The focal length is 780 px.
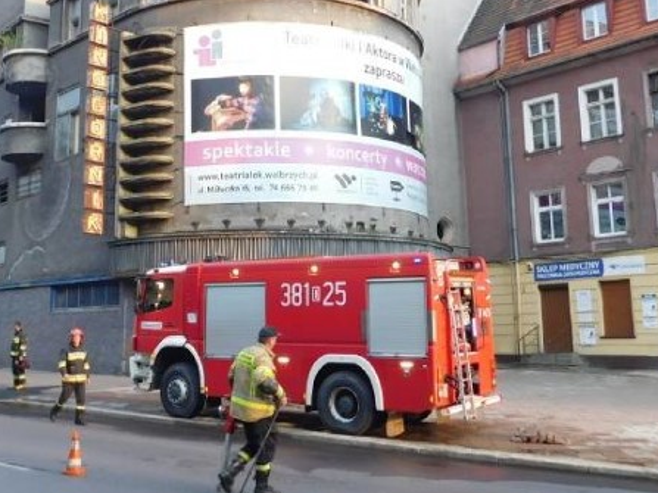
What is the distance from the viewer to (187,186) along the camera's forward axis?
955 inches

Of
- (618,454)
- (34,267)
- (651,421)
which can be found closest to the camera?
(618,454)

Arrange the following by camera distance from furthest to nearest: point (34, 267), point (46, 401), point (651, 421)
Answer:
point (34, 267) > point (46, 401) > point (651, 421)

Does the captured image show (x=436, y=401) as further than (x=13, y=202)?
No

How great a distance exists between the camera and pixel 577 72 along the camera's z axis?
1164 inches

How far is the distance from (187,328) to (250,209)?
872 centimetres

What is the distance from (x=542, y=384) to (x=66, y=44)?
20658mm

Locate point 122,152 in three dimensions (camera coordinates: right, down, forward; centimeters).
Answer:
(-678, -309, 2501)

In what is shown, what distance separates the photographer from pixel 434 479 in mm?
9847

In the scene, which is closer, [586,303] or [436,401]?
[436,401]

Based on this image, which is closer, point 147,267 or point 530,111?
point 147,267

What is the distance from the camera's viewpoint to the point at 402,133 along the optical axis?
2693 cm

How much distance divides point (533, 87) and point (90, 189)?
57.4ft

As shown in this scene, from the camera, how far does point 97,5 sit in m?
26.1

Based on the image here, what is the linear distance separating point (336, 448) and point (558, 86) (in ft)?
71.3

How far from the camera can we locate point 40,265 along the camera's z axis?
29595mm

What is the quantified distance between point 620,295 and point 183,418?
1795cm

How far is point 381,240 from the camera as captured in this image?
25.5m

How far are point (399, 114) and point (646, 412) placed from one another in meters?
13.8

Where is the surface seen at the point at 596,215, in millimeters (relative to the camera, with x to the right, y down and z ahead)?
(9351, -1150, 28784)

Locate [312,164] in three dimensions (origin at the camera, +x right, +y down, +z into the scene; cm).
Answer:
(-53, -258, 2433)

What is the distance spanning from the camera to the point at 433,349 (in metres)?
12.7

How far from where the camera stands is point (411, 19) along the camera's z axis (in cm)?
2972
